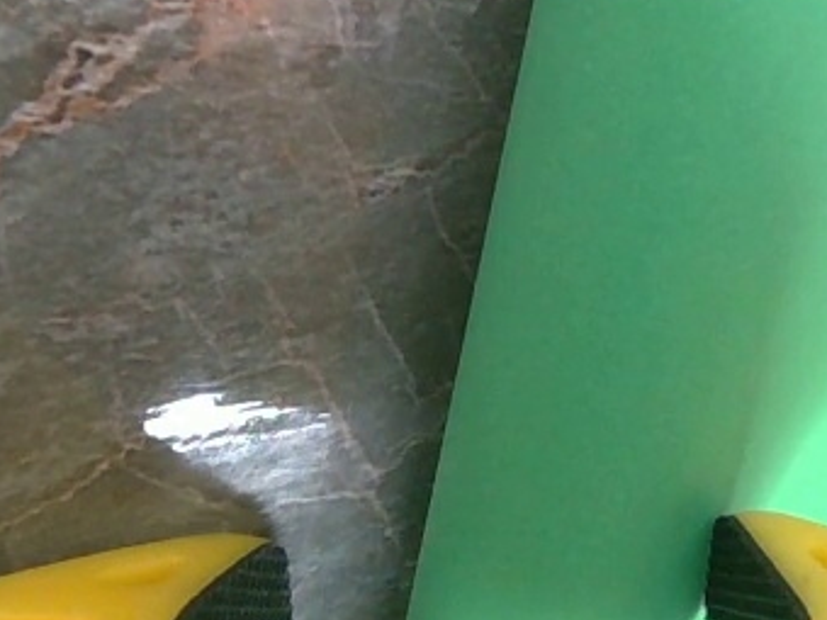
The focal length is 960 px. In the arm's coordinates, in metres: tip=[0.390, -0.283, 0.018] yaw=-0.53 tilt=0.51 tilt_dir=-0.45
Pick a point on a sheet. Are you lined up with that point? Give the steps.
Sheet: at (799, 100)
Spot straight below the gripper: (482, 553)
Offset right in the image ≈ 0.026 m
Offset up in the image ≈ 0.044 m
Image right, in the arm's axes = (cos(yaw), sin(yaw)) = (cos(-0.53), sin(-0.53)) = (0.863, -0.506)
Image up, in the arm's axes = (-sin(yaw), cos(yaw)) = (0.506, 0.863)
Move = offset right * image right + offset up * image up = 0.026 * (0.863, -0.506) + 0.044 * (0.506, 0.863) = (0.045, 0.025) m
Goal = tip + move = (0.390, -0.283) + (0.045, 0.025) = (0.435, -0.258) m
Distance to move = sqrt(0.045^2 + 0.025^2) = 0.051 m
Lined up (within 0.02 m)? 0.051 >= 0.02, so no
